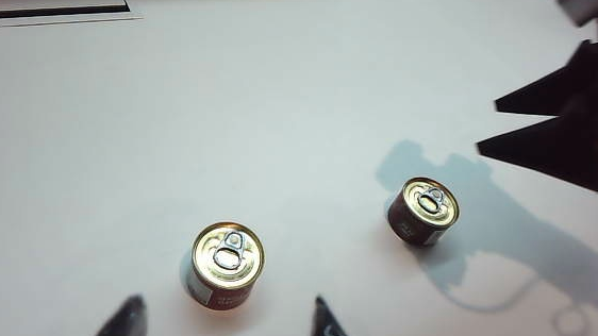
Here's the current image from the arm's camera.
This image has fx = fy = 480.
What does the can near column 227, row 267 measure across?
Answer:
5.1 centimeters
So how far away from us is the can near column 227, row 267 in this picture?
Answer:
34.8 centimeters
